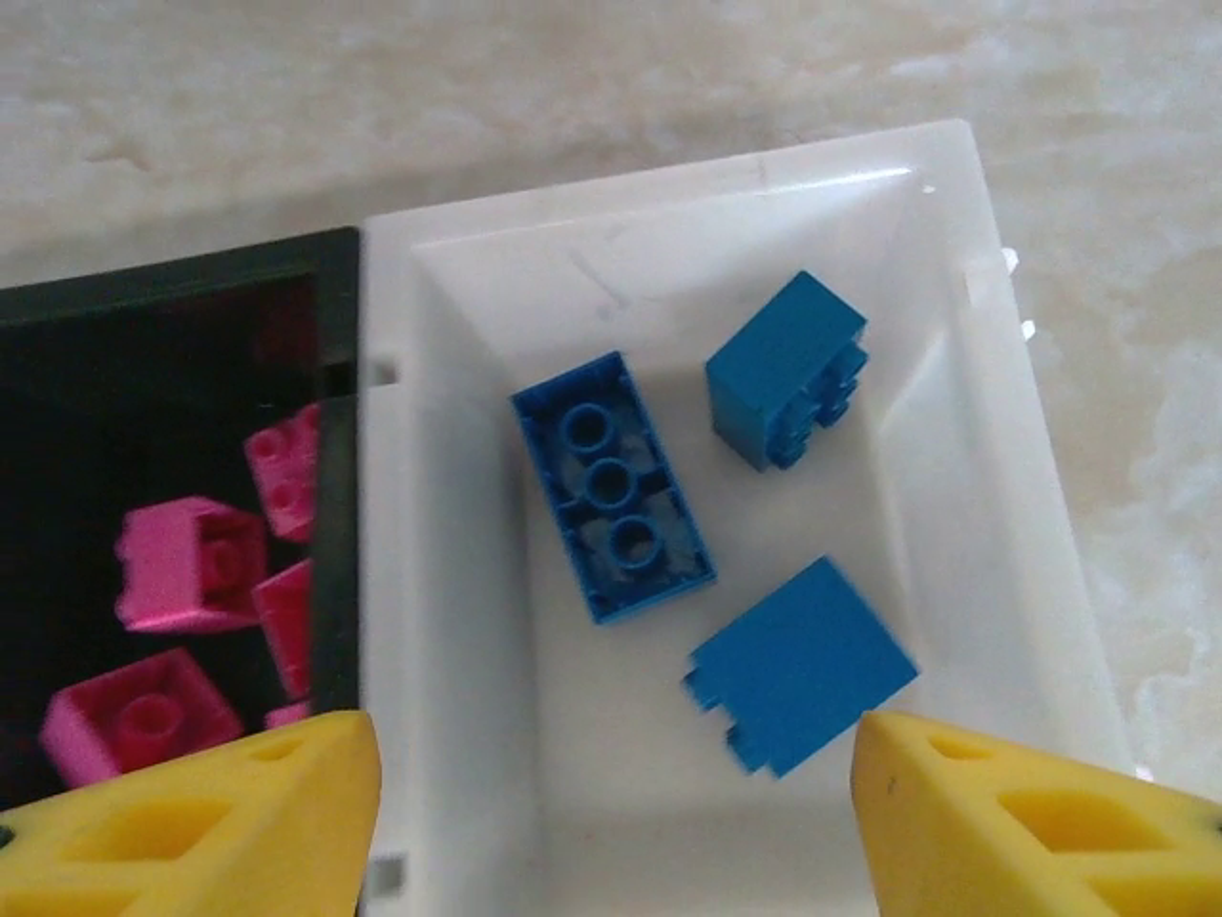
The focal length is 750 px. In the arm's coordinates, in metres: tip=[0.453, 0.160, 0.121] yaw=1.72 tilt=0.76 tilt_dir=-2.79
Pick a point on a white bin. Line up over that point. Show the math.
White bin: pixel (562, 782)
Going straight down, the gripper lands at: (691, 718)
Gap right in the picture ≈ -0.034 m
Gap up in the picture ≈ -0.015 m
Picture right, in the arm's axes = (cos(yaw), sin(yaw)) = (cos(1.72), sin(1.72)) = (-0.149, 0.989)
Picture up, in the arm's axes = (-sin(yaw), cos(yaw)) = (-0.989, -0.149)
Move = gap right · picture right + gap up · picture up = -0.034 · (-0.149, 0.989) + (-0.015) · (-0.989, -0.149) = (0.020, -0.031) m
Goal = tip + move = (0.453, 0.160) + (0.020, -0.031) = (0.473, 0.129) m
Distance to move = √(0.020² + (-0.031)²) = 0.037 m
Lined up before moving (within 0.02 m)? 0.037 ≥ 0.02, so no
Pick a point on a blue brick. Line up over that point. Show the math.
Blue brick: pixel (795, 669)
Going straight down, the gripper lands at: (691, 718)
Gap right in the picture ≈ 0.025 m
Gap up in the picture ≈ 0.011 m
Picture right, in the arm's axes = (cos(yaw), sin(yaw)) = (cos(1.72), sin(1.72)) = (-0.149, 0.989)
Picture up, in the arm's axes = (-sin(yaw), cos(yaw)) = (-0.989, -0.149)
Move = gap right · picture right + gap up · picture up = 0.025 · (-0.149, 0.989) + 0.011 · (-0.989, -0.149) = (-0.015, 0.023) m
Goal = tip + move = (0.453, 0.160) + (-0.015, 0.023) = (0.438, 0.183) m
Distance to move = √((-0.015)² + 0.023²) = 0.027 m
Lined up before moving (within 0.02 m)? 0.027 ≥ 0.02, so no
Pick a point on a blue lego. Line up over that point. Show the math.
Blue lego: pixel (634, 545)
Going straight down, the gripper lands at: (691, 718)
Gap right in the picture ≈ -0.012 m
Gap up in the picture ≈ 0.042 m
Picture right, in the arm's axes = (cos(yaw), sin(yaw)) = (cos(1.72), sin(1.72)) = (-0.149, 0.989)
Picture up, in the arm's axes = (-sin(yaw), cos(yaw)) = (-0.989, -0.149)
Move = gap right · picture right + gap up · picture up = -0.012 · (-0.149, 0.989) + 0.042 · (-0.989, -0.149) = (-0.040, -0.018) m
Goal = tip + move = (0.453, 0.160) + (-0.040, -0.018) = (0.413, 0.142) m
Distance to move = √((-0.040)² + (-0.018)²) = 0.044 m
Lined up before moving (within 0.02 m)? 0.044 ≥ 0.02, so no
